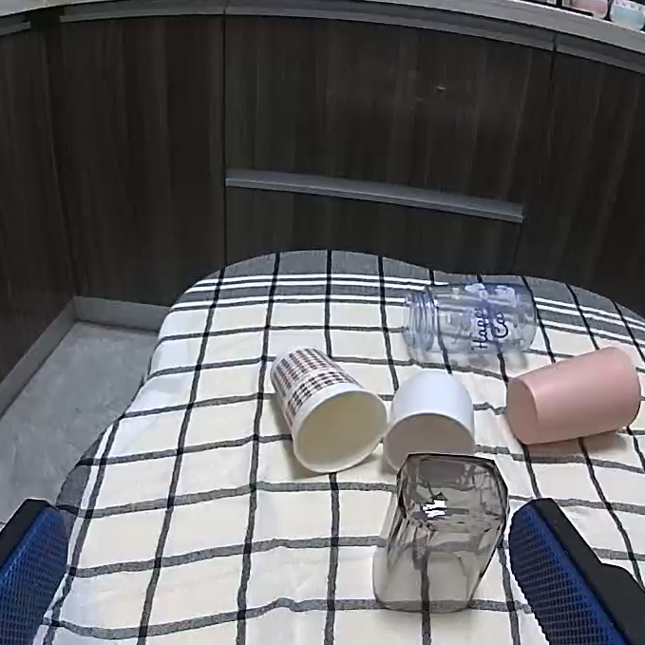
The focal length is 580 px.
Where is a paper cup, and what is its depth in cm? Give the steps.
Pixel: (333, 418)
Edge pixels: (313, 349), (351, 465)
Apparent size = √((351 − 313)² + (465 − 349)²) = 122 px
Actual size ≈ 9.5 cm
Distance from the camera = focal length × actual size ÷ apparent size = 580 × 9.5 ÷ 122 = 45.2 cm
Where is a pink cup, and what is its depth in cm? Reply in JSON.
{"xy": [581, 396], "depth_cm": 43.1}
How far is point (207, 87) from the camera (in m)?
1.01
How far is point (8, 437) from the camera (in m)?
1.09
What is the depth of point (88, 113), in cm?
107.5
